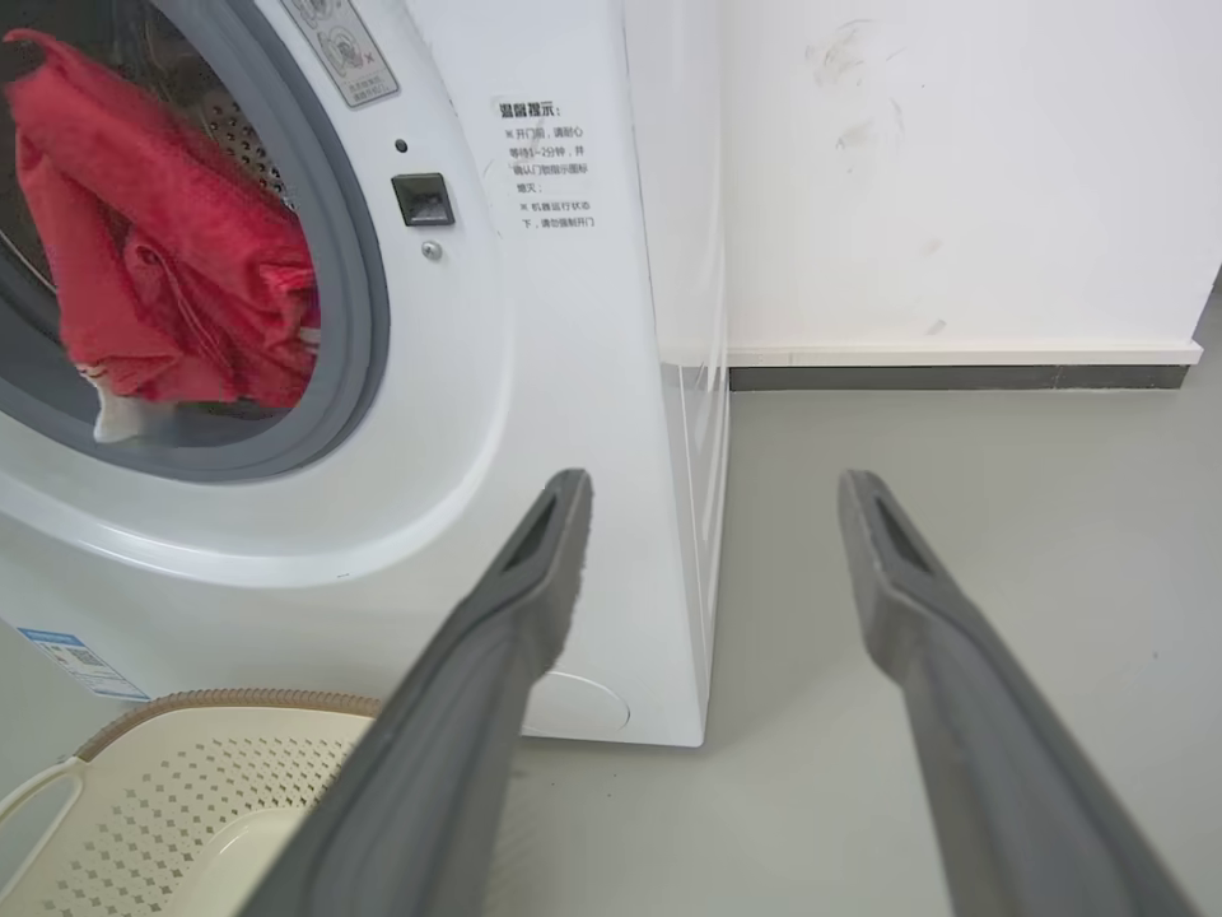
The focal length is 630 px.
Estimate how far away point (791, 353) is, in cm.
95.9
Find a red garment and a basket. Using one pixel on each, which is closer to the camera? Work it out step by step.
Red garment: pixel (178, 259), depth ≈ 30.2 cm
Basket: pixel (201, 774), depth ≈ 48.6 cm
Compare the depths: 30.2 < 48.6
Closer to the camera: red garment
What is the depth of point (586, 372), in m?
0.30
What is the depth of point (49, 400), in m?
0.38
